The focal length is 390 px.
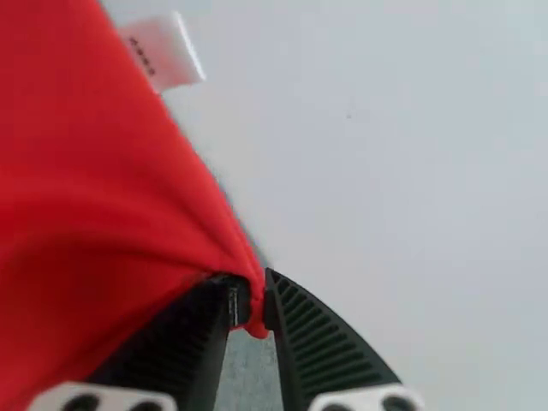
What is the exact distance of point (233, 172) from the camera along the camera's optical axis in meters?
0.318

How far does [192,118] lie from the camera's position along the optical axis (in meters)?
0.301

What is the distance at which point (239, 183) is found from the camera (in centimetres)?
32.2

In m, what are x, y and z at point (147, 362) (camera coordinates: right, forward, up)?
(-0.029, 0.083, -0.033)

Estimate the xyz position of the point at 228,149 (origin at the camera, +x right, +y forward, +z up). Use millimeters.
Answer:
(-44, 310, 46)

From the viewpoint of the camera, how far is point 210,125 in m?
0.303

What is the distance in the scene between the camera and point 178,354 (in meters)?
0.088

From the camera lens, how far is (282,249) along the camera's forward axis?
344 millimetres

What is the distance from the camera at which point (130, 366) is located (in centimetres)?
8.0

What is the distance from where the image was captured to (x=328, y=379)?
0.082 m

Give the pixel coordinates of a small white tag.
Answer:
[161,53]

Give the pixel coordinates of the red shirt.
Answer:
(95,197)
